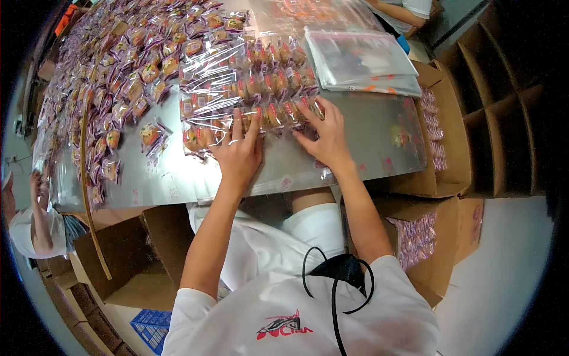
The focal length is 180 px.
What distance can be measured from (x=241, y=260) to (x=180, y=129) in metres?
0.397

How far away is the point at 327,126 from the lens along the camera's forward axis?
0.351m

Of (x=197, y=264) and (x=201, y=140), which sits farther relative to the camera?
(x=201, y=140)

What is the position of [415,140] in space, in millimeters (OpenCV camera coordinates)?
(438, -117, 468)

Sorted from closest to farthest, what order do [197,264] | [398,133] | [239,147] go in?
[197,264] < [239,147] < [398,133]

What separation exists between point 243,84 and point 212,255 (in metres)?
0.371

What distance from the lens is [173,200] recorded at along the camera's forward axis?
1.401 ft

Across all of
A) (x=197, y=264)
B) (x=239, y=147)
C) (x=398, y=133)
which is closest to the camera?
(x=197, y=264)

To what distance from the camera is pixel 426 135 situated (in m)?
0.476

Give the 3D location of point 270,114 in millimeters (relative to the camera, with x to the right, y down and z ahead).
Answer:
(-22, -136, 386)

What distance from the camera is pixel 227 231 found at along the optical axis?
1.128 feet

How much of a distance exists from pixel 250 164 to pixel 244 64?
24.6 centimetres

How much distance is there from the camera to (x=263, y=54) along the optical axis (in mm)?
386

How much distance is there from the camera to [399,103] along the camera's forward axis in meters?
0.468

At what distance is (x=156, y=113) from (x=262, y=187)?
384 millimetres

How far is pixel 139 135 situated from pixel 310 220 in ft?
1.795

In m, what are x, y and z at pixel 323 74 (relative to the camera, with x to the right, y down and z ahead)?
(0.118, -0.279, 0.435)

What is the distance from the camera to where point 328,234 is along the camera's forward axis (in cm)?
47.8

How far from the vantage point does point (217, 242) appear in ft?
1.038

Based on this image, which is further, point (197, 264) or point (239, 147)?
point (239, 147)

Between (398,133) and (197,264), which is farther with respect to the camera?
(398,133)

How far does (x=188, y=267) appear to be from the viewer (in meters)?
0.283

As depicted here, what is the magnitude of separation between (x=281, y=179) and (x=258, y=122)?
0.488ft
